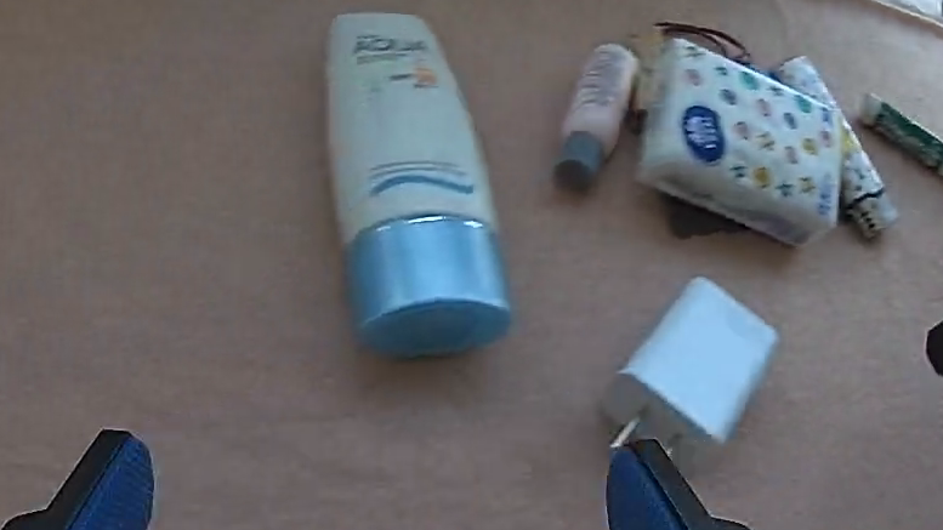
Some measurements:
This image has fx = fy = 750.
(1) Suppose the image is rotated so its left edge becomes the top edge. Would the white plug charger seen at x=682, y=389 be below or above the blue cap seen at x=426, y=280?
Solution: below
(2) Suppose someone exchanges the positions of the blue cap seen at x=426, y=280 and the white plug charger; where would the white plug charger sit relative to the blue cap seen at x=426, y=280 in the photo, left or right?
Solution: left
